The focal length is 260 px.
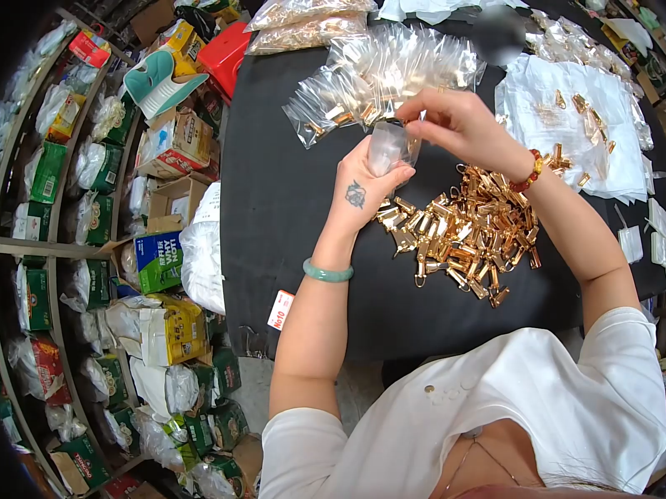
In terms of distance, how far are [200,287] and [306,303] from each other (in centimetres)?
25.7

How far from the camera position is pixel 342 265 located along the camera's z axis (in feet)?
0.96

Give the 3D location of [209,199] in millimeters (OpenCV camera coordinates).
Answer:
(-239, -97, 445)

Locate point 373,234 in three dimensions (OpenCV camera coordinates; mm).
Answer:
(53, -20, 333)

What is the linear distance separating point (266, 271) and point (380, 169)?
208 mm

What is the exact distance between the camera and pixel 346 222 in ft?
0.92

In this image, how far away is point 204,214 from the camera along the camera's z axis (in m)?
0.43

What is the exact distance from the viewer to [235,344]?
363 mm

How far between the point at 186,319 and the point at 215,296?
0.55 metres

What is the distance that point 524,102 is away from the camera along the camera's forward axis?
0.28 metres

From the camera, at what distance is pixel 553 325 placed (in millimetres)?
266

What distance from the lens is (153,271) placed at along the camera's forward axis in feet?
2.60

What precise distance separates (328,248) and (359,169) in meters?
0.09

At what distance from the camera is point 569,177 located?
265mm

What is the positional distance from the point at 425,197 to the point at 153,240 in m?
0.92

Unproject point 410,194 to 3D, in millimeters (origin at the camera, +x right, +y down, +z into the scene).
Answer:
(104, -75, 328)

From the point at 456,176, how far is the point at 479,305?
0.601 ft

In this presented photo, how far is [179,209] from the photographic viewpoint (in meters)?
1.20
